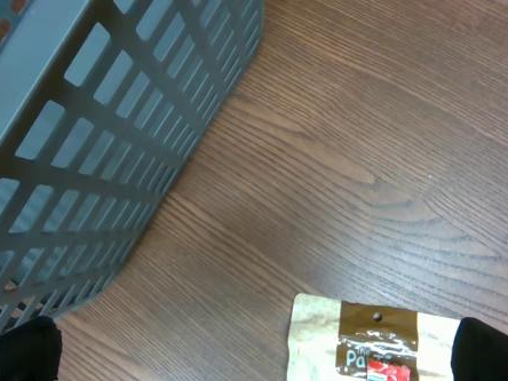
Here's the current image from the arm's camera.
(1) What two moves in the plane at right angles to the fingers would put the TCP in line with the grey plastic lattice basket at (61, 93)?
Solution: 7.4 cm left, 4.9 cm up
(2) From where this photo was taken, how far away is the grey plastic lattice basket at (61, 93)?
Solution: Roughly 14.3 cm
